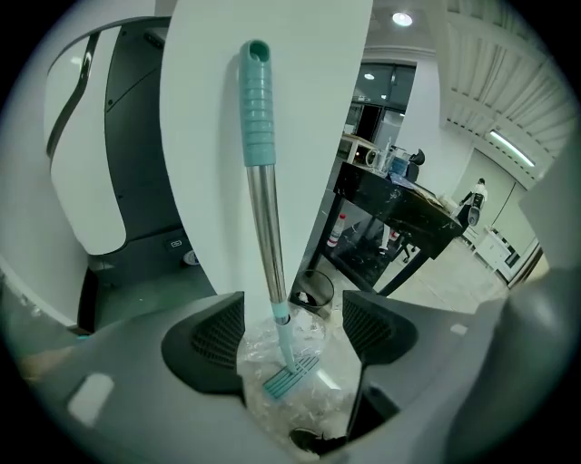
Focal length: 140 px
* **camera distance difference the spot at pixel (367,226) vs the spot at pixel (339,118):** 96.3 cm
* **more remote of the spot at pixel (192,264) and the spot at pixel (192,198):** the spot at pixel (192,264)
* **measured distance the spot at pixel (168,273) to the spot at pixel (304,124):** 79.7 cm
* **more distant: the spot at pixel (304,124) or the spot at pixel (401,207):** the spot at pixel (401,207)
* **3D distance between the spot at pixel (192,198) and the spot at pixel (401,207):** 55.5 cm
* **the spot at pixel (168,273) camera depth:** 50.7 cm
